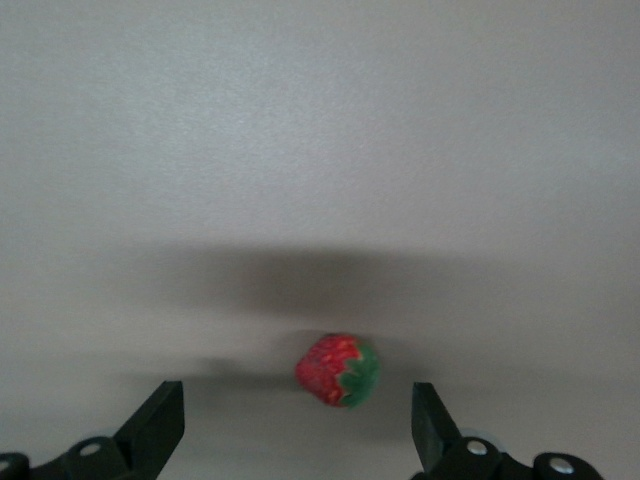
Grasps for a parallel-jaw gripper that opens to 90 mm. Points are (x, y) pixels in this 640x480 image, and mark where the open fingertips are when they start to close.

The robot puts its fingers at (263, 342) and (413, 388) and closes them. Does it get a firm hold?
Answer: No

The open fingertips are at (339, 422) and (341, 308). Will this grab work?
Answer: Yes

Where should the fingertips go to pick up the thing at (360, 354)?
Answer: [[336, 313], [336, 417]]

